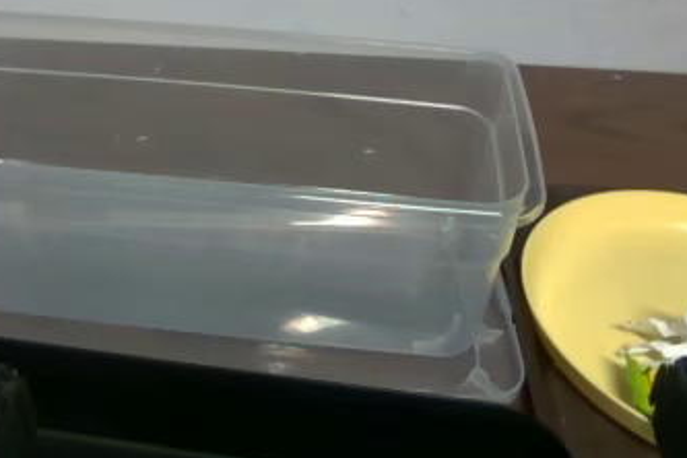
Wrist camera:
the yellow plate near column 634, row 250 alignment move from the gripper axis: right by 7in, then down by 5in
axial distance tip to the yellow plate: 10in
